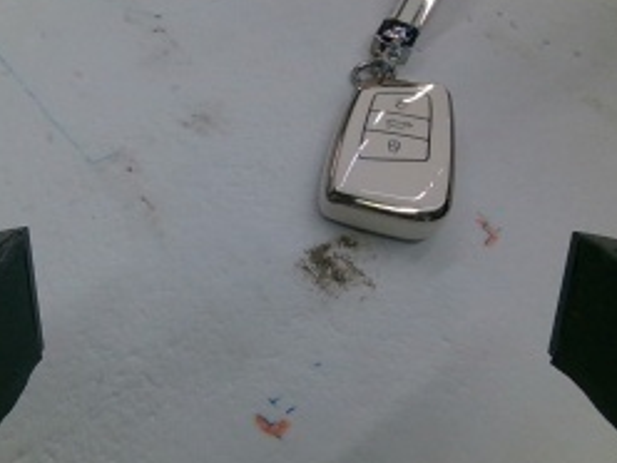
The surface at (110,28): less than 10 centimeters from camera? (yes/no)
No.
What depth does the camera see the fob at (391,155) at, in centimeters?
18.1 centimeters.
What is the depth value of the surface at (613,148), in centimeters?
22.6 centimeters.
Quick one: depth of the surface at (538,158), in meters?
0.215 meters.
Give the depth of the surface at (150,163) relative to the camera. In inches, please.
7.2 inches.
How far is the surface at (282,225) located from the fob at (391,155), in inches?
1.7 inches.
